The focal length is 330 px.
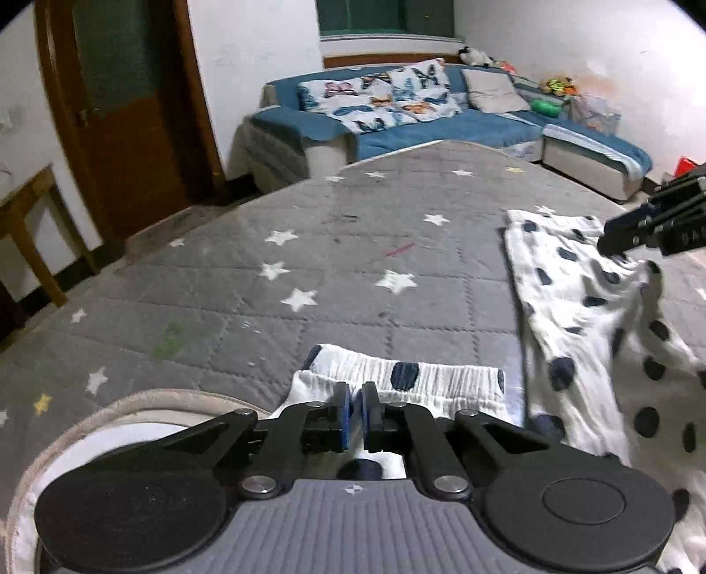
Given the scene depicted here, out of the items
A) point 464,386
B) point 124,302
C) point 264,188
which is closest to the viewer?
point 464,386

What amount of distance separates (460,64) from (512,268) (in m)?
2.857

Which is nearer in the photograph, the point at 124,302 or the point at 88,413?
the point at 88,413

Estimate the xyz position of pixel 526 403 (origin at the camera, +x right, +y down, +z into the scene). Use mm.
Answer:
(94, 51, 160)

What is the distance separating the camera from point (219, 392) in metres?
0.186

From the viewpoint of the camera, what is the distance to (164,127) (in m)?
1.552

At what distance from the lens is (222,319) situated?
229 millimetres

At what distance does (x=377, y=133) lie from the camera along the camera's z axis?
5.118 ft

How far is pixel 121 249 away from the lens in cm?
163.3

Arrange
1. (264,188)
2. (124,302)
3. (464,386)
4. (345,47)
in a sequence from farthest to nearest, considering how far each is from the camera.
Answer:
(345,47)
(264,188)
(124,302)
(464,386)

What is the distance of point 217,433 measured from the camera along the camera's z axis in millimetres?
81

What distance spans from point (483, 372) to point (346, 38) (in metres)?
2.783

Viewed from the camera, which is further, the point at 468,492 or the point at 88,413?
the point at 88,413

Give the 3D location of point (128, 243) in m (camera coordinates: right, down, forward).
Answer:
(-1.455, -0.424, 1.722)

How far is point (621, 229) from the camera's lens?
8.21 inches

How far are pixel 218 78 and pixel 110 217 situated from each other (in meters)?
1.084

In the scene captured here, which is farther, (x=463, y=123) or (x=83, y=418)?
(x=463, y=123)

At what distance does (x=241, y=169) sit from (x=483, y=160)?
71.22 inches

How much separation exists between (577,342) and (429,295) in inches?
4.20

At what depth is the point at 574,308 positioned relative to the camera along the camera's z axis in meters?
0.198

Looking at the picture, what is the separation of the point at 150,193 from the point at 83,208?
0.486 metres

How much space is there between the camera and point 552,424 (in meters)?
0.142

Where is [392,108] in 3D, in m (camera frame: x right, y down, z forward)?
(0.220, -1.207, 1.707)
